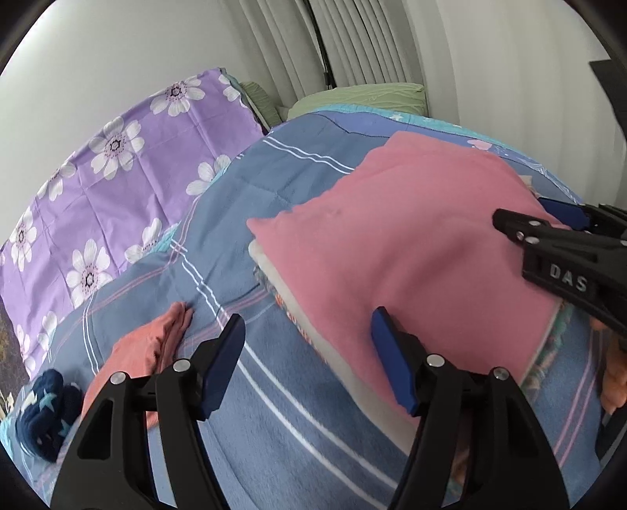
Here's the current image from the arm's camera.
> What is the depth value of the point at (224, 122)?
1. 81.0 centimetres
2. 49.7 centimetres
1.
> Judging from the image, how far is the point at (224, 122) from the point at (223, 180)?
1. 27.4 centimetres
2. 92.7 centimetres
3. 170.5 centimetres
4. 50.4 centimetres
4.
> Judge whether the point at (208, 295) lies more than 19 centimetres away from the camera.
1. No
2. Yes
2.
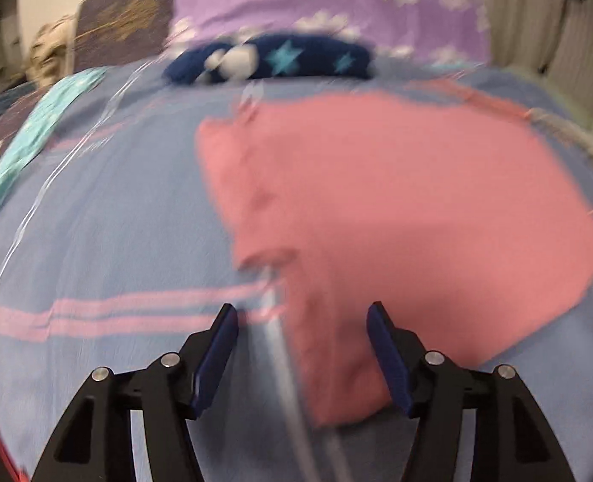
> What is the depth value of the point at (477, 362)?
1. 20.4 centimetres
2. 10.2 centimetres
2.
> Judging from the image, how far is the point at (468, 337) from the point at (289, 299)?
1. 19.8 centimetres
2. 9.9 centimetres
2.
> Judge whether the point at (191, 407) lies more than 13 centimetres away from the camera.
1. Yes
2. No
2.
